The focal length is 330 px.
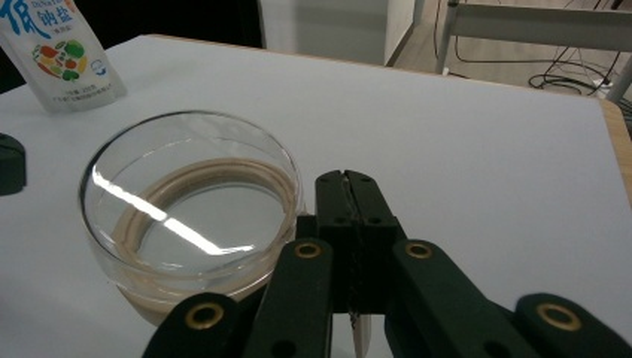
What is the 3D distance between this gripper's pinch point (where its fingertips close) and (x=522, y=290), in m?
0.159

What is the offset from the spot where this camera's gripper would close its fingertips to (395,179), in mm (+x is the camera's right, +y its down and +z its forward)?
(59, -6, 163)

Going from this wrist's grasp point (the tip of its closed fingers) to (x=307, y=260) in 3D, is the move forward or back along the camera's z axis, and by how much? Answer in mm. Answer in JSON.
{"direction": "back", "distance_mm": 45}

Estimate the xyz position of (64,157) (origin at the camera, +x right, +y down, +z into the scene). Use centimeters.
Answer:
(-25.5, -2.2, 32.7)

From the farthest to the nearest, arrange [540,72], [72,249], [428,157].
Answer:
[540,72] → [428,157] → [72,249]

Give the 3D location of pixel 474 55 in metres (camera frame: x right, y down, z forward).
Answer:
(0.952, -0.733, 1.926)

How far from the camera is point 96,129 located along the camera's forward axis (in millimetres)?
365

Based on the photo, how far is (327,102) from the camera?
0.378m

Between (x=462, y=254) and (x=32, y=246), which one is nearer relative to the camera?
(x=462, y=254)

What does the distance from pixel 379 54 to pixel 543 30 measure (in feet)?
2.319

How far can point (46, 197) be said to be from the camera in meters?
0.285

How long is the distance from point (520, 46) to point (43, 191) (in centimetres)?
242.7

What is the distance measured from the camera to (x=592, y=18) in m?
1.259

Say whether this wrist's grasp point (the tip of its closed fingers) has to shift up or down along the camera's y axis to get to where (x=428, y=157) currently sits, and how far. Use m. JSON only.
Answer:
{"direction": "up", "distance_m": 0.026}

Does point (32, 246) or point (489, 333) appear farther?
point (32, 246)

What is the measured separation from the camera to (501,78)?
171.8 cm

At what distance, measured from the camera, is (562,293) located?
19.6 cm

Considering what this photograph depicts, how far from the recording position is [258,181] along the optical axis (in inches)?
5.85

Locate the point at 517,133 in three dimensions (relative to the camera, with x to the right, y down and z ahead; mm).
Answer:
(198, -44, 314)

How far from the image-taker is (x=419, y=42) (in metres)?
2.098

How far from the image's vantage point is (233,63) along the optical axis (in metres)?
0.475

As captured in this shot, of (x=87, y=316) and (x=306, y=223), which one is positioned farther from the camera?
(x=87, y=316)

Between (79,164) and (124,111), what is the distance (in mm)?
99

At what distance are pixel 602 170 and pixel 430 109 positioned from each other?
158 mm

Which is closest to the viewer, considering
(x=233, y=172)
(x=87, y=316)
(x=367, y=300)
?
(x=367, y=300)

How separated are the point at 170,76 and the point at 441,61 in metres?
1.481

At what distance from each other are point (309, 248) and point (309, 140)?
259 millimetres
